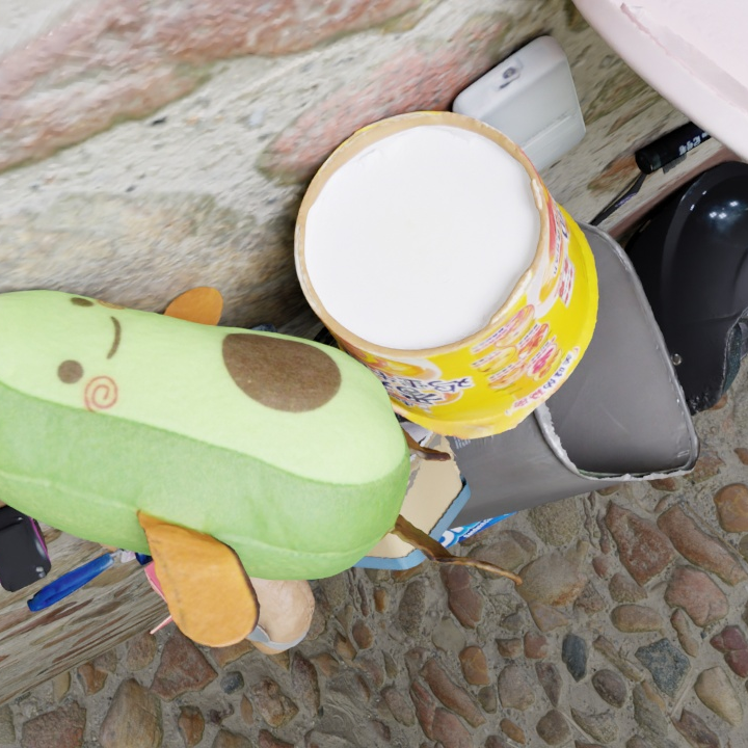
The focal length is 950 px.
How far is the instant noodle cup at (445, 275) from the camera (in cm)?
44.2
